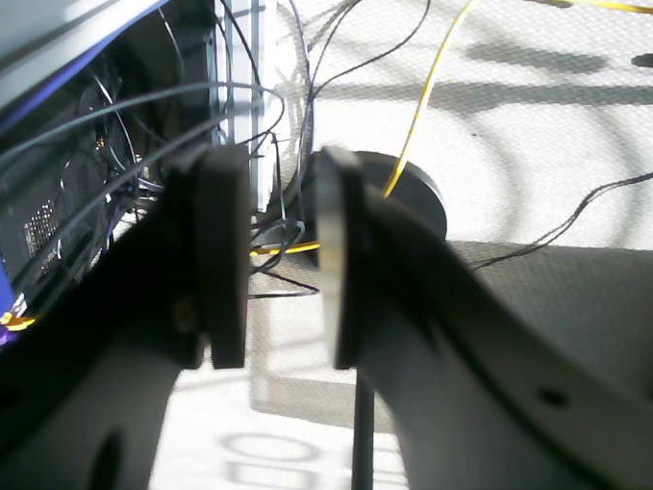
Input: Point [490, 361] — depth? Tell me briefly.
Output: Seen from the camera, point [490, 361] lies at a depth of 6.5 cm.
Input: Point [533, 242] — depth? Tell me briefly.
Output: Seen from the camera, point [533, 242] lies at a depth of 86.6 cm.
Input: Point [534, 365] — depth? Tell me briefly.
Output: Seen from the camera, point [534, 365] lies at a depth of 6.5 cm.
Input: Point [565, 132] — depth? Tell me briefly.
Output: Seen from the camera, point [565, 132] lies at a depth of 74.6 cm.
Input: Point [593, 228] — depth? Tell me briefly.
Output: Seen from the camera, point [593, 228] lies at a depth of 84.3 cm.
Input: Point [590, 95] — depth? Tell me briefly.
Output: Seen from the camera, point [590, 95] lies at a depth of 71.3 cm.
